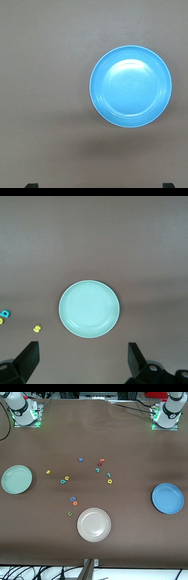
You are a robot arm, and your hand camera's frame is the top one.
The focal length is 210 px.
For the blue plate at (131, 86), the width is 7.8 in.
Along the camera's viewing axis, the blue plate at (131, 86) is 20.6 in out.
